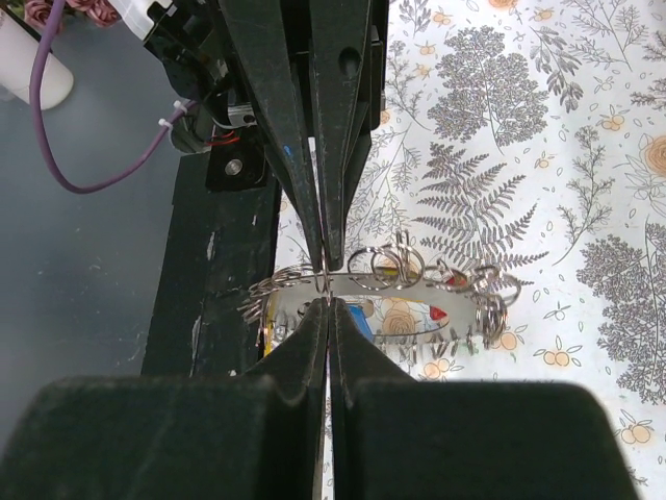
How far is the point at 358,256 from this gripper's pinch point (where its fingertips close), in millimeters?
214

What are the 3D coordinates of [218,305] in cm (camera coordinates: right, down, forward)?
(-10.9, 4.8, 38.5)

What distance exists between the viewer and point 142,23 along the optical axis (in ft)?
1.079

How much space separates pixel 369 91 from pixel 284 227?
0.226m

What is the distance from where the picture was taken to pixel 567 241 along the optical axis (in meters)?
0.318

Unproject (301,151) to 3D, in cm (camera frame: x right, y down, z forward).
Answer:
(-1.2, -3.9, 15.5)

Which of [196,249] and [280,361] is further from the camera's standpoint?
[196,249]

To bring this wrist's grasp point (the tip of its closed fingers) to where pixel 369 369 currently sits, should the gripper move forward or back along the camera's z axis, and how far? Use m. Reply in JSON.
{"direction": "back", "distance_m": 0.066}

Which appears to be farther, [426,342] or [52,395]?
[426,342]

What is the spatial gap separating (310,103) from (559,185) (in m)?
0.264

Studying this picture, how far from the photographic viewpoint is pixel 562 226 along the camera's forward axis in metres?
0.323

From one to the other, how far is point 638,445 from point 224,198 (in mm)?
400

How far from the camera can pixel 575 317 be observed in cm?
29.6

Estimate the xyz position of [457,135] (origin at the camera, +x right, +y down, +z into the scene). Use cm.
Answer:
(11.6, -11.1, 38.1)

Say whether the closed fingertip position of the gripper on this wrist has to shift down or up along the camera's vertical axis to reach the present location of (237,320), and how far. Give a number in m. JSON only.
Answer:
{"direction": "down", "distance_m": 0.041}

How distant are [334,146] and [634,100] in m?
0.333

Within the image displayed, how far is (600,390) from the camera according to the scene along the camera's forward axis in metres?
0.275

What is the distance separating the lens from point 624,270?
29.8 centimetres

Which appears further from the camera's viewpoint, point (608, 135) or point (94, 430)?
point (608, 135)

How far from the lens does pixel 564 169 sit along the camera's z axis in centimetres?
34.0

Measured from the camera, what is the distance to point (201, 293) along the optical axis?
1.296 feet

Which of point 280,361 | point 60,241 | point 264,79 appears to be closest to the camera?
point 280,361

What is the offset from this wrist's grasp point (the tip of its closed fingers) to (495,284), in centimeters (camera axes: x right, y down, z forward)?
(12.9, 0.5, 17.0)

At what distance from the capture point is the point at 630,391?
0.270 m

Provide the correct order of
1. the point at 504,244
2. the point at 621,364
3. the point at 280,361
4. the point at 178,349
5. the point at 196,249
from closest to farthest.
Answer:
1. the point at 280,361
2. the point at 621,364
3. the point at 504,244
4. the point at 178,349
5. the point at 196,249

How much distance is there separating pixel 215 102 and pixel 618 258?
381 mm
